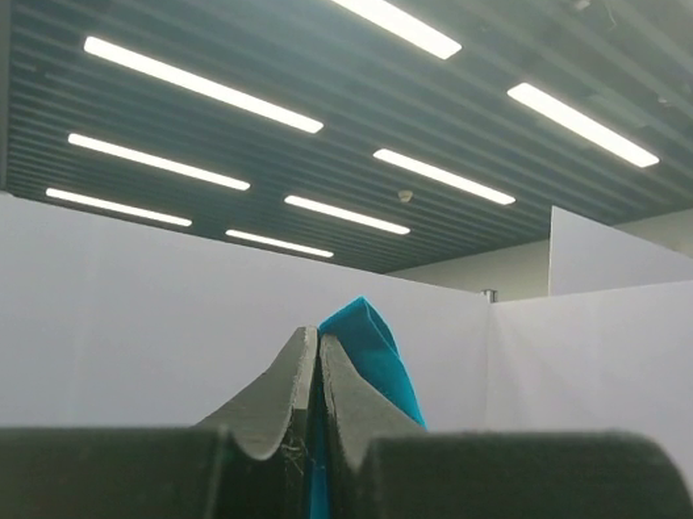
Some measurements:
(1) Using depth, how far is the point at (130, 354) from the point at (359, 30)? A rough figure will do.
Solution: 2.0 meters
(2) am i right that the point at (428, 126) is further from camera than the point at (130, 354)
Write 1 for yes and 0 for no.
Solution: 1
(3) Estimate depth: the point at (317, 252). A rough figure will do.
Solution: 4.7 meters
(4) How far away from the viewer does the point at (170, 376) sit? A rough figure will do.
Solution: 0.8 meters
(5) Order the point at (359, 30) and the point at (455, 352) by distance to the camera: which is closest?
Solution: the point at (455, 352)
